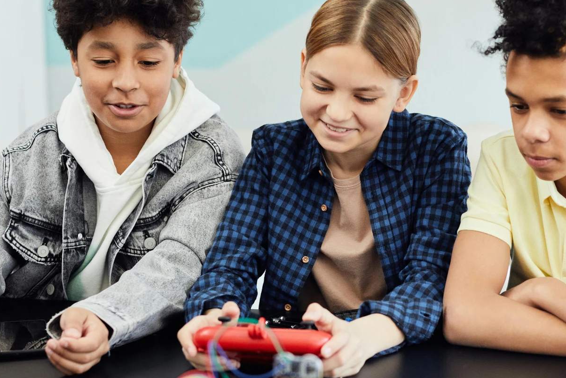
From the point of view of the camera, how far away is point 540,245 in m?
1.53

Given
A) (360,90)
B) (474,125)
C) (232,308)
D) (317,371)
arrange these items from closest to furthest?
1. (317,371)
2. (232,308)
3. (360,90)
4. (474,125)

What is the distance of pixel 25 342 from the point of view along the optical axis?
139 centimetres

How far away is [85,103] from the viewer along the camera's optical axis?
1733 millimetres

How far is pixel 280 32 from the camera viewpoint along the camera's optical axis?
3.83 m

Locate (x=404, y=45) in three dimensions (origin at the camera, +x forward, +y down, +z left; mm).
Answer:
(1535, -226, -192)

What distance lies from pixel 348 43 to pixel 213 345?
0.56 meters

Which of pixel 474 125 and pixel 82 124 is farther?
pixel 474 125

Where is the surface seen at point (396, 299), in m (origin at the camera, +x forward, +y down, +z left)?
(1.42, 0.16, -0.17)

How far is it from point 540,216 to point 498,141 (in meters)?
0.14

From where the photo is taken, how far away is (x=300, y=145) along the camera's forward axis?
5.47 feet

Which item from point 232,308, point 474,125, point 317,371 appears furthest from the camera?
point 474,125

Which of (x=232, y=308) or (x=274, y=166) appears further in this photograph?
(x=274, y=166)

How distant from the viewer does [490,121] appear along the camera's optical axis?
371 cm

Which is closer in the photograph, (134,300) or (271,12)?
(134,300)

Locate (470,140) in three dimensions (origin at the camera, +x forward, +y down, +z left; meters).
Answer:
(3.74, -0.19, -0.72)

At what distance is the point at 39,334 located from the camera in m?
1.43

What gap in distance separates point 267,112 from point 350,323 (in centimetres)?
261

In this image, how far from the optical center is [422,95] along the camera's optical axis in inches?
147

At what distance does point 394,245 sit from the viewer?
5.24 ft

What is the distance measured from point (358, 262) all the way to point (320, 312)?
1.29 feet

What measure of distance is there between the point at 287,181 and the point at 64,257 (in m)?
0.40

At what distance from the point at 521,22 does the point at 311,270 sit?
55 centimetres
